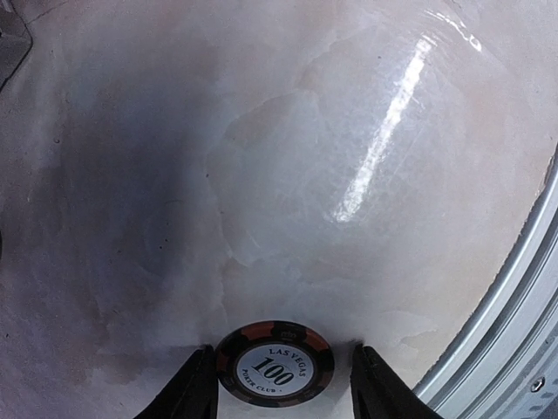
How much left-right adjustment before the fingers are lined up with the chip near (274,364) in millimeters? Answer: left: 3
